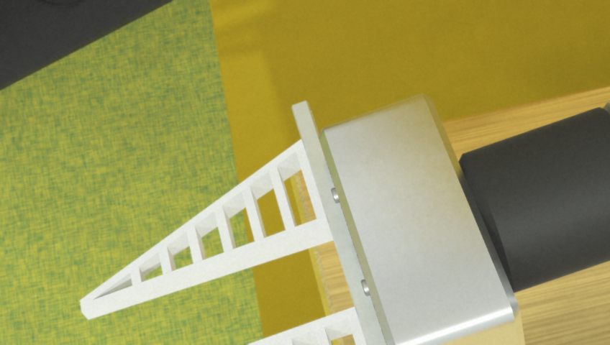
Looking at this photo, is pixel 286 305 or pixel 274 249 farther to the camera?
pixel 286 305

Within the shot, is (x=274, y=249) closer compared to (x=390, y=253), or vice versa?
(x=390, y=253)

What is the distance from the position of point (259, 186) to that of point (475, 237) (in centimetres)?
8.4

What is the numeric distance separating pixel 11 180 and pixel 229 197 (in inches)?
46.37

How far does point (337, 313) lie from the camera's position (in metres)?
0.33

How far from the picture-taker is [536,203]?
0.32 meters

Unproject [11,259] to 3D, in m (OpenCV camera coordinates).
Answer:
(-0.384, 0.114, 1.427)

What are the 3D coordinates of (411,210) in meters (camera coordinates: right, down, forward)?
(0.031, 0.011, 0.321)

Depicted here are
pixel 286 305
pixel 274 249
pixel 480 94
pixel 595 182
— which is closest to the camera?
pixel 595 182

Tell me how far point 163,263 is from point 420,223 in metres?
0.09

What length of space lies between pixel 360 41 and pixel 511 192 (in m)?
0.46

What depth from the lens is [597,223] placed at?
316 mm

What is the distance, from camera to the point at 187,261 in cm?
142.2

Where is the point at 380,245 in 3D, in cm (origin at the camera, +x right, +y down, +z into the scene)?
(2.2, 2.1, 31.7)

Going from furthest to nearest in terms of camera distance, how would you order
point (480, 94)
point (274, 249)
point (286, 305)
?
1. point (286, 305)
2. point (480, 94)
3. point (274, 249)

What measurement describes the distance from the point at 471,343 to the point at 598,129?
75 millimetres

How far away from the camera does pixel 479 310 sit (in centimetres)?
29.9

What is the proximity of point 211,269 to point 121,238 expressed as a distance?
111.0cm

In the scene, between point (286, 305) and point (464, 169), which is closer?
point (464, 169)

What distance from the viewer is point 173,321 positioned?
4.551 ft

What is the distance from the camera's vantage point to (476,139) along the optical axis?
1.554 feet

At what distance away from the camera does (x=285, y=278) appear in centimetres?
115.2

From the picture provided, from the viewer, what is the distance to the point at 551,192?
315 mm
